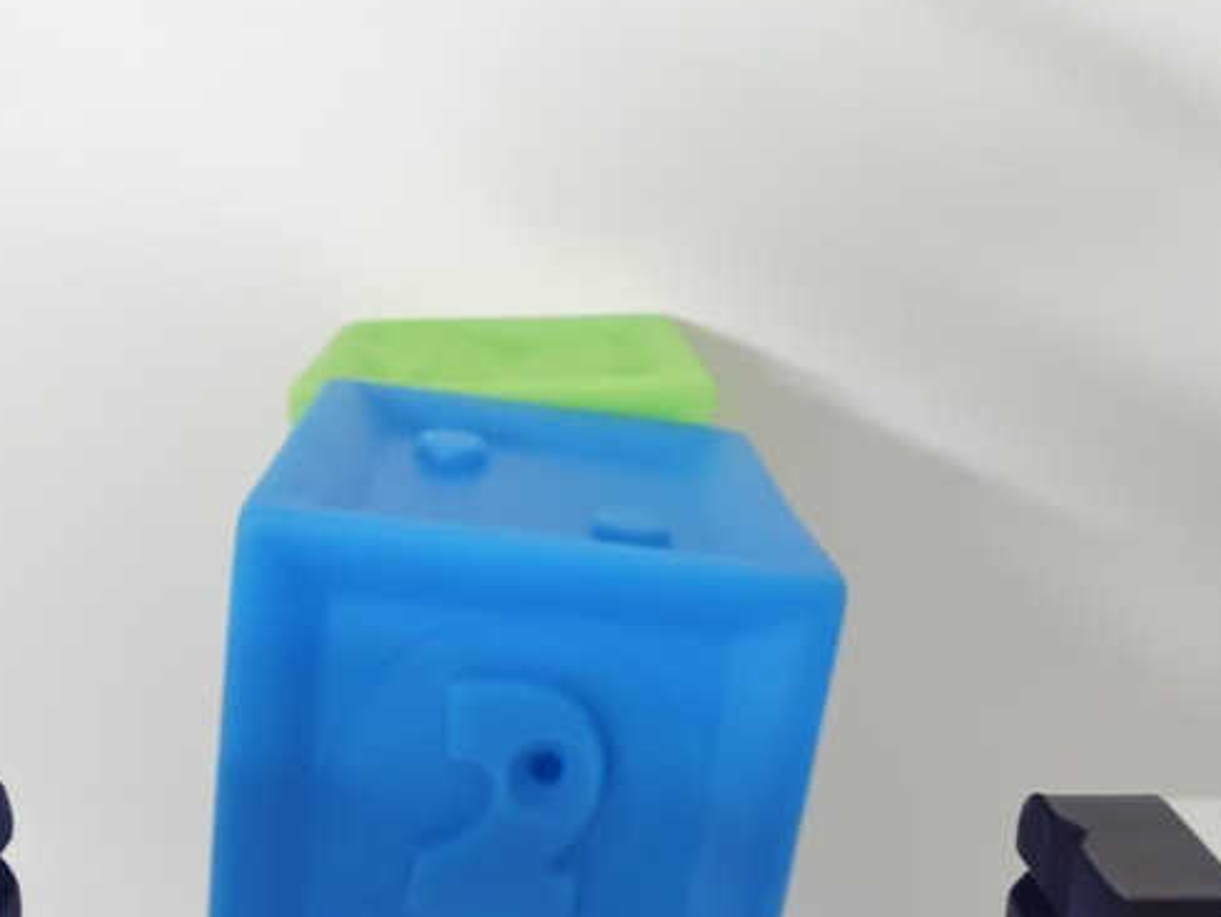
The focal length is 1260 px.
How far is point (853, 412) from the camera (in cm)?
20.5
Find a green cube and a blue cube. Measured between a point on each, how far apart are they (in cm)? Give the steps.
Green cube: at (517, 367), depth ≈ 17.3 cm
Blue cube: at (534, 636), depth ≈ 11.2 cm
Offset across the image ≈ 3.0 cm
Depth offset = 17.3 - 11.2 = 6.1 cm
Total distance = √(offset across the image² + depth offset²) = √(3.0² + 6.1²) = 6.8 cm
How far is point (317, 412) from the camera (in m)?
0.14
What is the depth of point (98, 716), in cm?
21.9
